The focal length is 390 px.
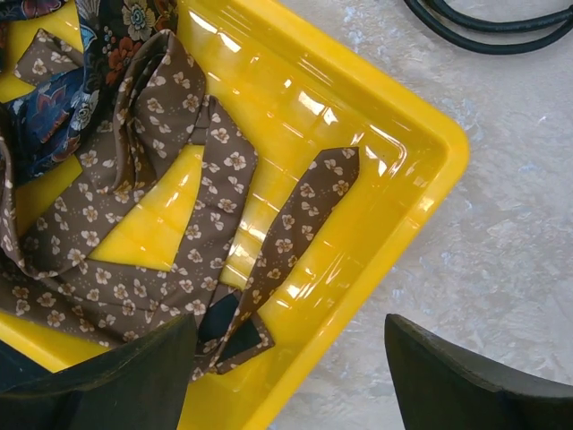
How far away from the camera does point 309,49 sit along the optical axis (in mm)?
179

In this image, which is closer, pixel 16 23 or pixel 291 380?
pixel 291 380

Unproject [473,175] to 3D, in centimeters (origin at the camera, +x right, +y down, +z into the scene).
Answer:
(12.0, -2.5, 24.6)

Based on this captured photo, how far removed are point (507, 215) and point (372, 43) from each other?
0.139 meters

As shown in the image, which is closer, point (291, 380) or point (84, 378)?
point (84, 378)

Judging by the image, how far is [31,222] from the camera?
0.913 feet

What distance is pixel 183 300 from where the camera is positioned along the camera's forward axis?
0.907ft

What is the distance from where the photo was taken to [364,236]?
23.6cm

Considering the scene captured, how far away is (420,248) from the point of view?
10.19 inches

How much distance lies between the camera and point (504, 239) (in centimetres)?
25.1

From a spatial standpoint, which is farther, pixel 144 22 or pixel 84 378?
pixel 144 22

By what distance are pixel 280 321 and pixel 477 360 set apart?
19.8 centimetres

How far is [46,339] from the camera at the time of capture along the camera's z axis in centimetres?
24.6

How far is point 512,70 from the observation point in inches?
9.11

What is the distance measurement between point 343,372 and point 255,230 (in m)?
0.123

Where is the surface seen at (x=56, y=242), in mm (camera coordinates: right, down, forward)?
(-162, 19, 275)

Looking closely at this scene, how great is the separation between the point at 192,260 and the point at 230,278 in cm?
2.9
